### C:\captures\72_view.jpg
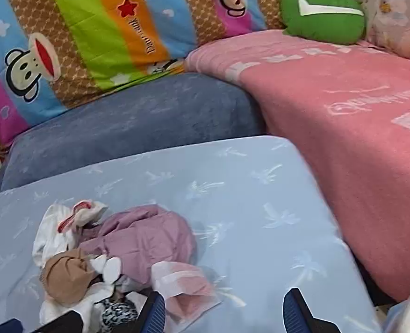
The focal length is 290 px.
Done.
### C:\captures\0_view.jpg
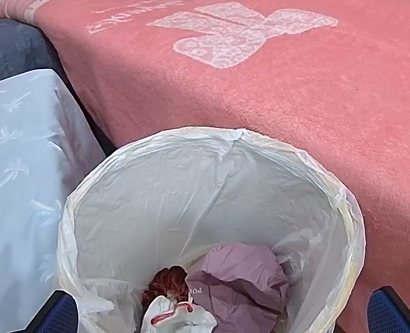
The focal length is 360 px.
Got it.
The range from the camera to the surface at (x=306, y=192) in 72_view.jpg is 368 millimeters.
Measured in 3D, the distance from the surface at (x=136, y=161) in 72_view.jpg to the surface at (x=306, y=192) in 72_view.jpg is 295 millimeters.
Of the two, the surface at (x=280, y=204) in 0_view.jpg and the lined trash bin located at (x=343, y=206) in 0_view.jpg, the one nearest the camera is the lined trash bin located at (x=343, y=206) in 0_view.jpg.
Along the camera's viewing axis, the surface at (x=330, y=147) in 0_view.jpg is 310 millimeters out.
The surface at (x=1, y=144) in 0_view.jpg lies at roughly 412 millimeters from the camera.
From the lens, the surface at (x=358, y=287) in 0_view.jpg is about 320 millimeters away.
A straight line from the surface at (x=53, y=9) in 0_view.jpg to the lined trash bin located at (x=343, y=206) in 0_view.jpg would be 762 millimeters long.
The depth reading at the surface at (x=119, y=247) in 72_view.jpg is 261 millimeters.
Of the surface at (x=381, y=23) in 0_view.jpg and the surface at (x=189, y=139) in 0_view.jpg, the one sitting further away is the surface at (x=381, y=23) in 0_view.jpg.
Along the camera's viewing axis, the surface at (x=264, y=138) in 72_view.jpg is 510 millimeters out.
